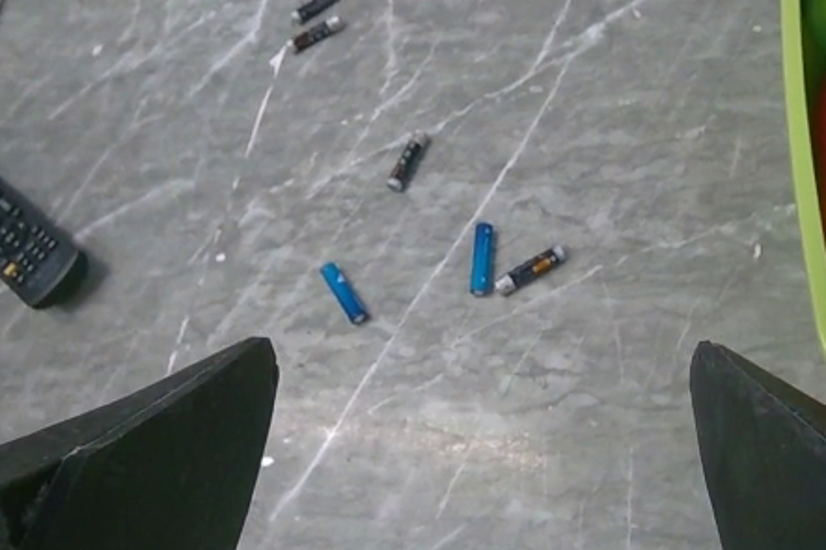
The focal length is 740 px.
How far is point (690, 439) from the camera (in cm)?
35.9
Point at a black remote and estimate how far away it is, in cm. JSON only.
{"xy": [2, 228], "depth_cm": 50.4}
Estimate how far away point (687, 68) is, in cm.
45.2
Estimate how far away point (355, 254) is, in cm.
45.2
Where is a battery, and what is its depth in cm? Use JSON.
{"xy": [534, 269], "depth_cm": 41.0}
